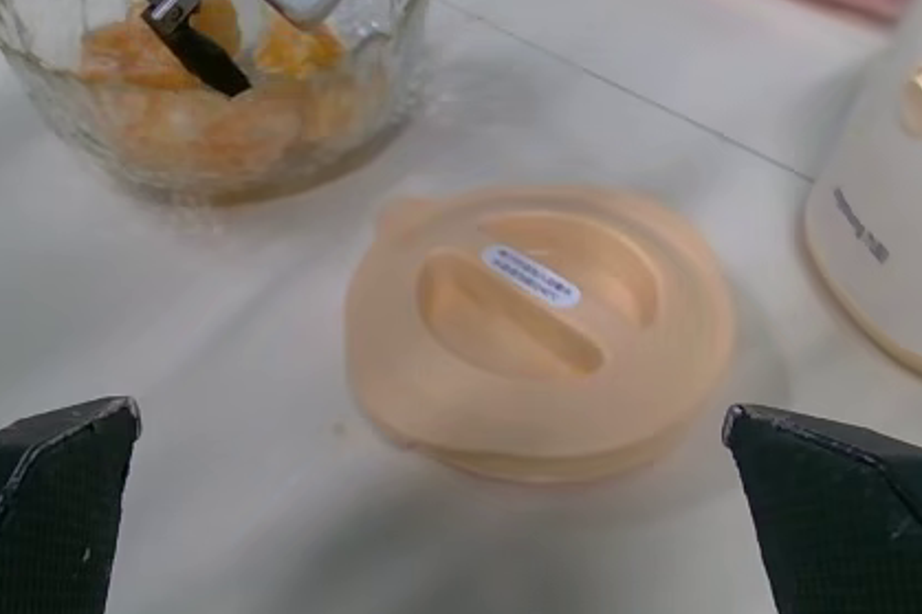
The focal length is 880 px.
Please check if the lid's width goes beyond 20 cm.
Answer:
No.
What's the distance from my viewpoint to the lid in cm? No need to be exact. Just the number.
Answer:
29
